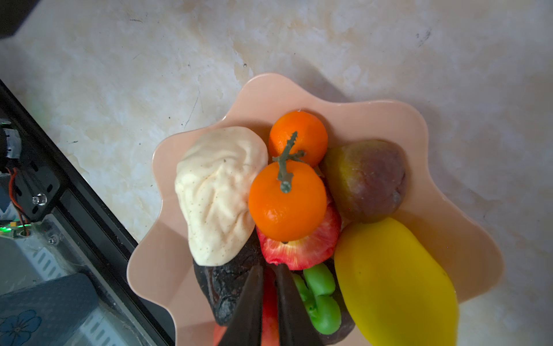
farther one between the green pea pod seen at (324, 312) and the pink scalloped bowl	The pink scalloped bowl
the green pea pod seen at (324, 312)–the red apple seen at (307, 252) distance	4.0cm
